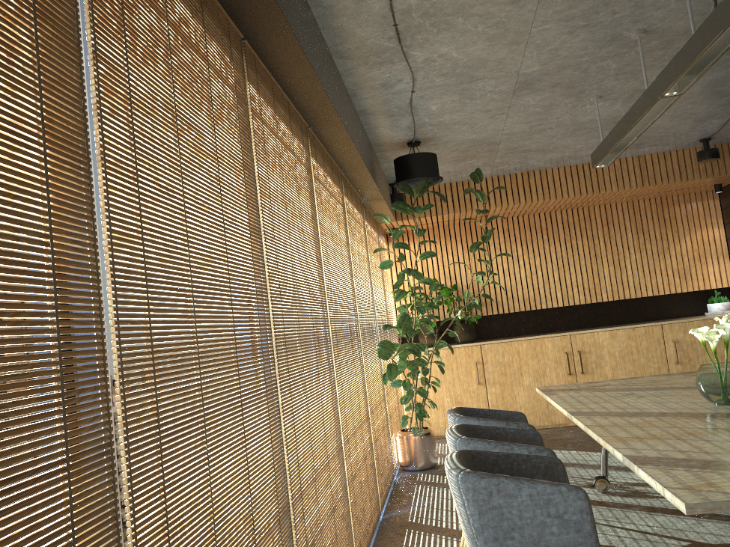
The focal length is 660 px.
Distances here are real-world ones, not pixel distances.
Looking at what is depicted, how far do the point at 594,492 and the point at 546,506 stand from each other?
10.4 feet

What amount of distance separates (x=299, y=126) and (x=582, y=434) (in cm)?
606

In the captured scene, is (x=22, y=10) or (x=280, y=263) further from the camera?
(x=280, y=263)

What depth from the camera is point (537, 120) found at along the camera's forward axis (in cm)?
662

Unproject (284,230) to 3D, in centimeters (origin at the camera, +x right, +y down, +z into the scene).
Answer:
(-43, -23, 351)

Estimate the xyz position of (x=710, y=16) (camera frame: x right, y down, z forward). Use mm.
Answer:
(1756, -1307, 3385)

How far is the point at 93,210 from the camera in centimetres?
158

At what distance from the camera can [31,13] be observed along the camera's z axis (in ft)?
4.65

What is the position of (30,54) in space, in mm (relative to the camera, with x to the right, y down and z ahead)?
(-707, -464, 1394)

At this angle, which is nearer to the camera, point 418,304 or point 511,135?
point 511,135

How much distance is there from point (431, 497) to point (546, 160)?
449 centimetres

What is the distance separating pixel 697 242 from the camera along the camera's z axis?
9.72 metres

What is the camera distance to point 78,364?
1.56 m

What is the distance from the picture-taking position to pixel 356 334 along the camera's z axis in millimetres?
5674

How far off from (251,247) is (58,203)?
4.69 feet

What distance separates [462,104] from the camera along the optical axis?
583 cm

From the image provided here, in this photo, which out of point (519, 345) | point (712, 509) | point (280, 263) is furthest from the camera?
point (519, 345)

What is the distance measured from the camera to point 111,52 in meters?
1.76

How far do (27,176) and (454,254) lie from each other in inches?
356

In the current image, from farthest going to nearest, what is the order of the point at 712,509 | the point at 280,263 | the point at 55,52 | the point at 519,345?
the point at 519,345 → the point at 280,263 → the point at 712,509 → the point at 55,52

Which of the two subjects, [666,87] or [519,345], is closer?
[666,87]

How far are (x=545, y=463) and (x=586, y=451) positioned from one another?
424cm

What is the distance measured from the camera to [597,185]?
882cm
